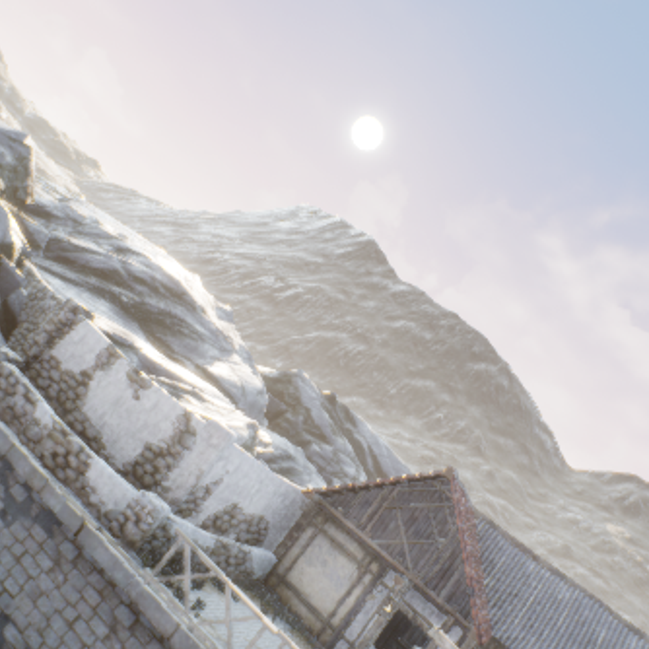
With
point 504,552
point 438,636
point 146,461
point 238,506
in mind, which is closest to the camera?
point 438,636

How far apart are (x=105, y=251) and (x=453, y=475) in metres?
18.8

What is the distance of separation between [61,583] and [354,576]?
25.4 ft

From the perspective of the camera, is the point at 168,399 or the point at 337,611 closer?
the point at 168,399

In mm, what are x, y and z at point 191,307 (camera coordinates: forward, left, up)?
(31366, 6512, 751)

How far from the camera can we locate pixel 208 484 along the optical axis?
1531cm

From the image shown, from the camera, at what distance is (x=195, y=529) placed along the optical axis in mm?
15005

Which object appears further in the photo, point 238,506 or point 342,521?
point 342,521

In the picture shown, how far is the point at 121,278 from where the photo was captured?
27.8m

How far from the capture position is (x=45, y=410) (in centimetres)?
1555

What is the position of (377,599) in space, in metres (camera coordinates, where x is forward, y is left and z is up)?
(16.93, -1.51, -7.59)

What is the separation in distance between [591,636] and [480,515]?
535 cm

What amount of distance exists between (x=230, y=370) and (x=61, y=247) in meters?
9.34

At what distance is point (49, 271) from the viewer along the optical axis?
24.8m

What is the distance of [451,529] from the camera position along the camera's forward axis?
1681 centimetres

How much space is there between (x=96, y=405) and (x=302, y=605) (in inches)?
311

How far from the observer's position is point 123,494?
13976 millimetres

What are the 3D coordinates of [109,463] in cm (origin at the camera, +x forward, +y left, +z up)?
(1551, 520, -343)

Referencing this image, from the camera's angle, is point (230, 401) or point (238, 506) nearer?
point (238, 506)

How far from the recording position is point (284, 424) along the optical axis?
36.5 m

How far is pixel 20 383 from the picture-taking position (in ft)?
52.8

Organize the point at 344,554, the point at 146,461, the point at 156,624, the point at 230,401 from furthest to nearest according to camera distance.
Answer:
the point at 230,401
the point at 344,554
the point at 146,461
the point at 156,624

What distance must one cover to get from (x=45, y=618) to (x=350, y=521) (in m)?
8.00
